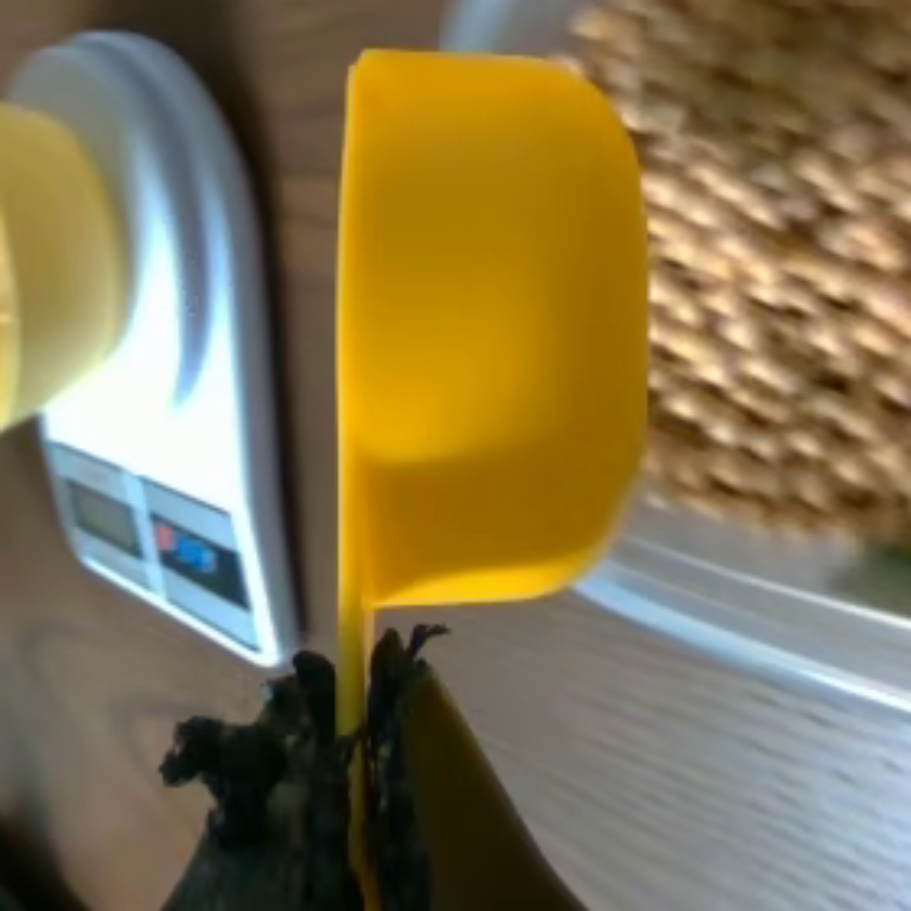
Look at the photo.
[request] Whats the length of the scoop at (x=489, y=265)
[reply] 5.6 cm
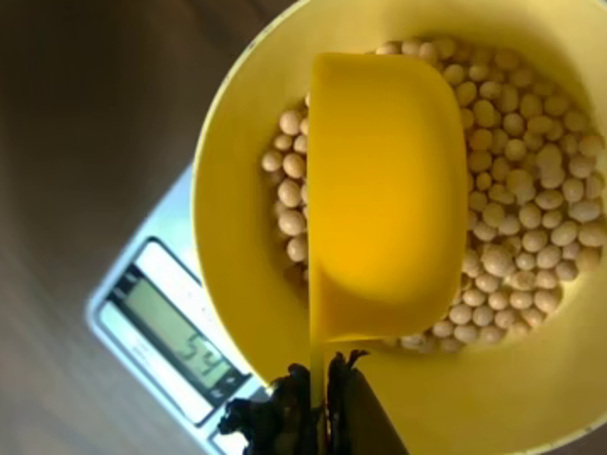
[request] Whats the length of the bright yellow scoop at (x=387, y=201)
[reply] 5.5 cm
